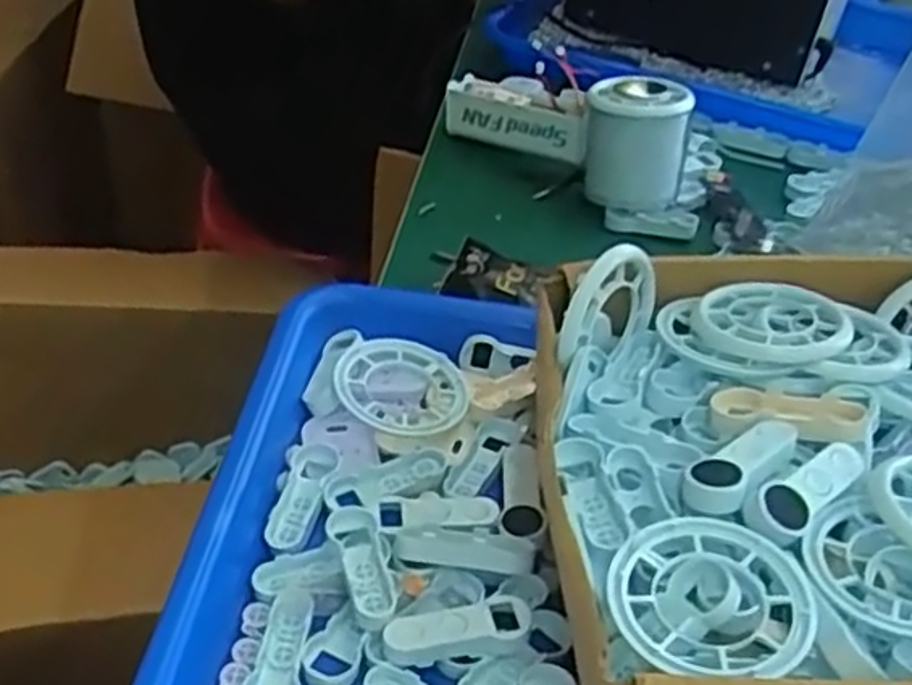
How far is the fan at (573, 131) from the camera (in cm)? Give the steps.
Endpoints: (445, 115), (687, 150)
True size ~ 14.4 cm
Apparent size = sqrt((687 - 445)**2 + (150 - 115)**2) = 245 px
Focal length ~ 990 px
Distance from the camera = focal length * true size / apparent size = 990 * 14.4 / 245 = 58.2 cm
